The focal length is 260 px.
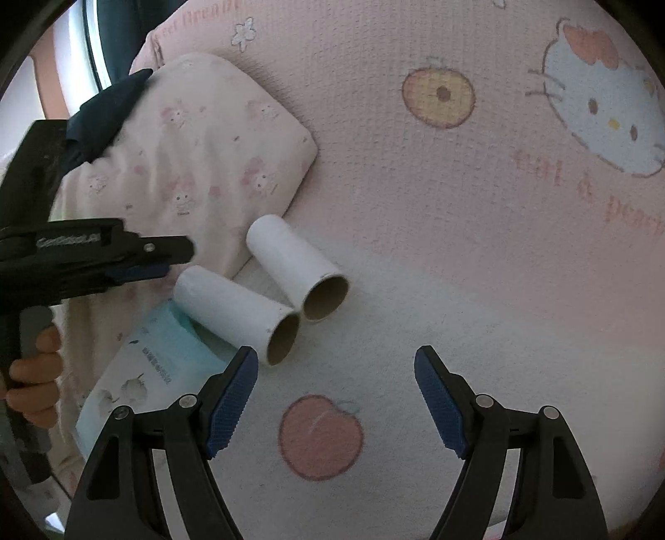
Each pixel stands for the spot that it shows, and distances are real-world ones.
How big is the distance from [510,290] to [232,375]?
185mm

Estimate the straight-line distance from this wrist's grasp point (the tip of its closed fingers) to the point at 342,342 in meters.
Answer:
0.026

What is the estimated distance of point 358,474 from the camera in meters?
0.104

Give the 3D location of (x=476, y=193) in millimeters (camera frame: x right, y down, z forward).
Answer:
(130, -79, 198)

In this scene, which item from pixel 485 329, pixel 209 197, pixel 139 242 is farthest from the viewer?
pixel 209 197

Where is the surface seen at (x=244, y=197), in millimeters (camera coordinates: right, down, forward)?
(-77, -71, 203)

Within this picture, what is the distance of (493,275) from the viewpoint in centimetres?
16.7

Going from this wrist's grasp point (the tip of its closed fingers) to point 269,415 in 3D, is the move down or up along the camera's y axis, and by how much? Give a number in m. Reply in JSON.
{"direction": "down", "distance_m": 0.042}

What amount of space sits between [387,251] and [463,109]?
166 millimetres

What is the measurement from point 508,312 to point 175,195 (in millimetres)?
274

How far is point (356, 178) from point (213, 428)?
0.783 ft

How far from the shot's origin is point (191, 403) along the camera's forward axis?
2.71 inches

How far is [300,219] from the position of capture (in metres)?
0.228

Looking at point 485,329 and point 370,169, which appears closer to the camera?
point 485,329

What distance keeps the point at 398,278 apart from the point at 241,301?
10.8 cm

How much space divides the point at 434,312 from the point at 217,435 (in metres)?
0.142

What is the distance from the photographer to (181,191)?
181mm

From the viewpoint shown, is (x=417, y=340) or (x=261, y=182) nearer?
(x=417, y=340)

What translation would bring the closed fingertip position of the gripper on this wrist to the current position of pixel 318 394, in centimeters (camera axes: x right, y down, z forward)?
(-0.9, 2.9, 0.6)

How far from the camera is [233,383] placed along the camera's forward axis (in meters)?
0.083

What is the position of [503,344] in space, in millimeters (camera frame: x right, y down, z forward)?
(110, 42, 135)

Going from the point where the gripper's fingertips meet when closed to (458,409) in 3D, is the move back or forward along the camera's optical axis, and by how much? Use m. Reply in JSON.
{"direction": "back", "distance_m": 0.061}

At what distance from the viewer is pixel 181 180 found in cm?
18.1

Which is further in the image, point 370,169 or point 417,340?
point 370,169

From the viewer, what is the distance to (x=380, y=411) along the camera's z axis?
12.5 centimetres

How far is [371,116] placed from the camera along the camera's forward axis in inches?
9.09

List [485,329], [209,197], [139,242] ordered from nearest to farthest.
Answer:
[139,242]
[485,329]
[209,197]
